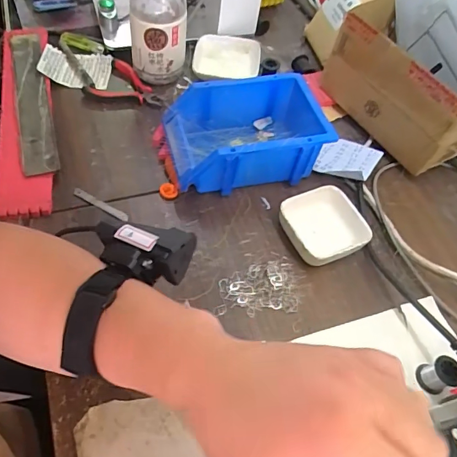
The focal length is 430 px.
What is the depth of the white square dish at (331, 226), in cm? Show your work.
Edges: (289, 241), (356, 208)
Actual size ≈ 8.4 cm
Size in the image = √((356 − 289)² + (241 − 208)²) = 75 px
Depth = focal length × actual size / size in the image = 430 × 8.4 / 75 = 48.2 cm
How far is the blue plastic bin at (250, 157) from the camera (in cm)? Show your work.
Edges: (165, 135), (338, 135)
Actual size ≈ 21.7 cm
Size in the image = 338 − 165 = 173 px
Depth = focal length × actual size / size in the image = 430 × 21.7 / 173 = 53.9 cm
